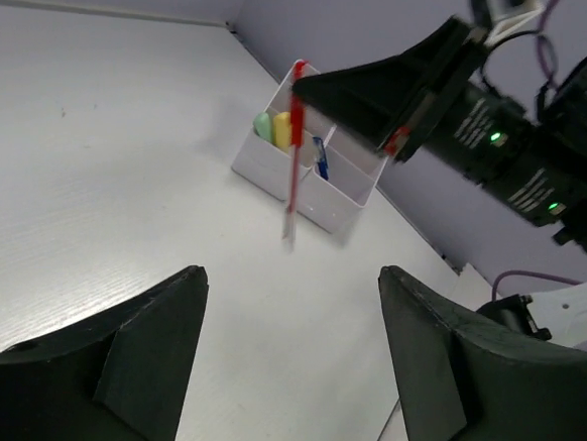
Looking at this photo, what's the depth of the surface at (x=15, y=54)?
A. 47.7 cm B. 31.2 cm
A
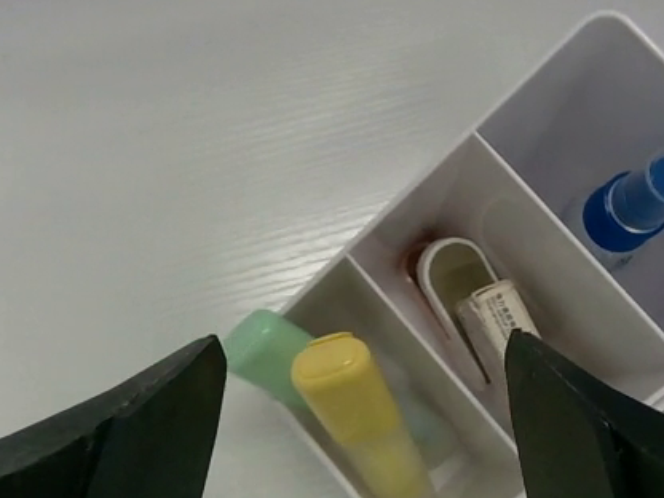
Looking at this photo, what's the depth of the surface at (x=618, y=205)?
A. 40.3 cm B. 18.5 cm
B
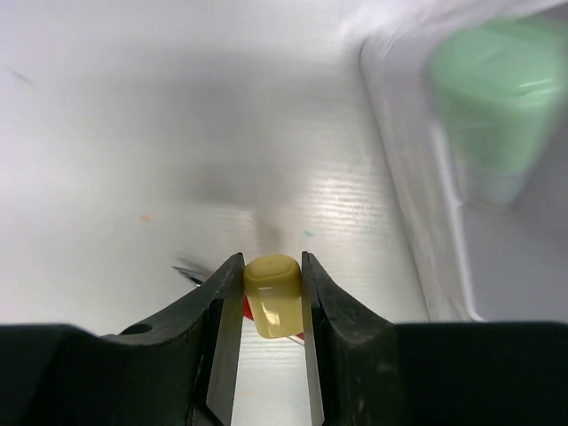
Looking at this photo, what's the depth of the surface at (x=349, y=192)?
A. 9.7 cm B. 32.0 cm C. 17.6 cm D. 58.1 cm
C
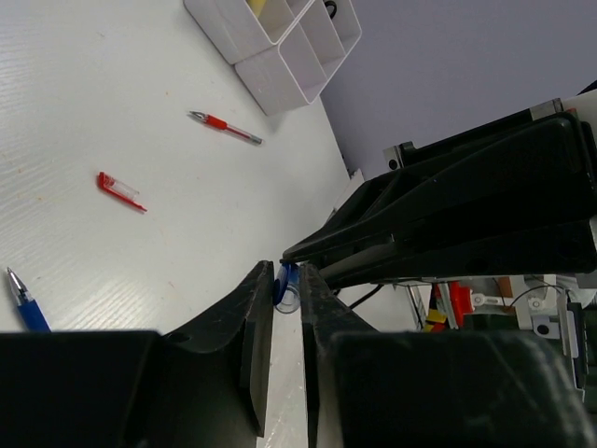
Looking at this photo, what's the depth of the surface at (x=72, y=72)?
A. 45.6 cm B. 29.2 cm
B
